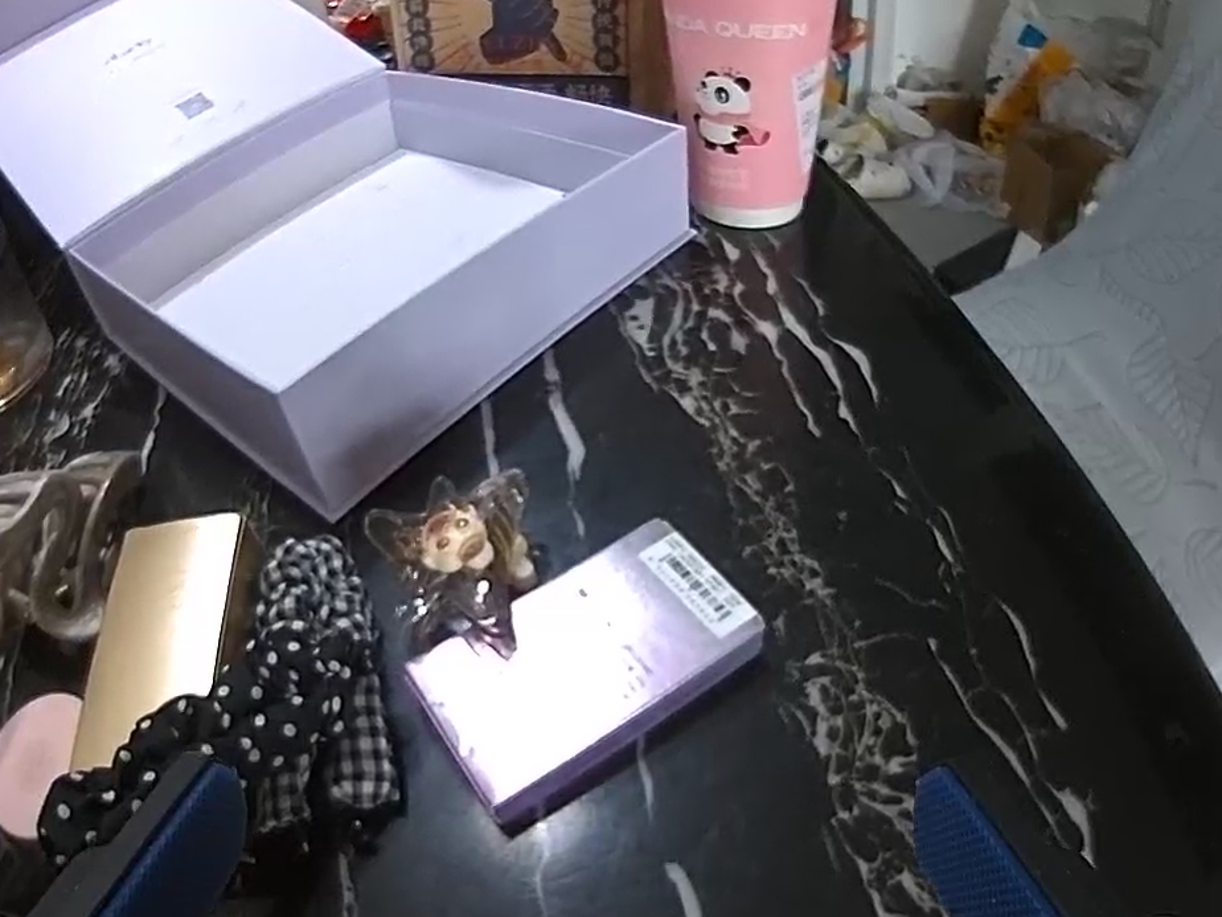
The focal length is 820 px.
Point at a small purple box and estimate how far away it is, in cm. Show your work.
Location: (636, 629)
Edges: (454, 751), (732, 587)
Apparent span = √((732 - 454)² + (751 - 587)²) = 323 px
True span ≈ 8.9 cm
Distance = focal length × true span / apparent span = 820 × 8.9 / 323 = 22.6 cm
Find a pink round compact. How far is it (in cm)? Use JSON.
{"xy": [35, 748], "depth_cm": 20.2}
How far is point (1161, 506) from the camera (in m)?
0.562
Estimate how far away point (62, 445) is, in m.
0.328
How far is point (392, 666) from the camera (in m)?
0.240
